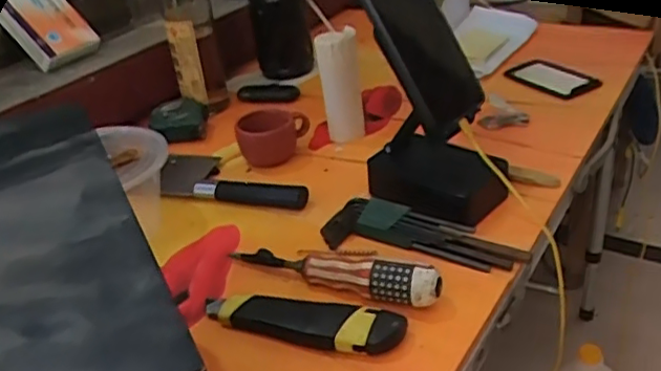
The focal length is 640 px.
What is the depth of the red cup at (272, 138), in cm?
71.6
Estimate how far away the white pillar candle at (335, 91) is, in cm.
73.6
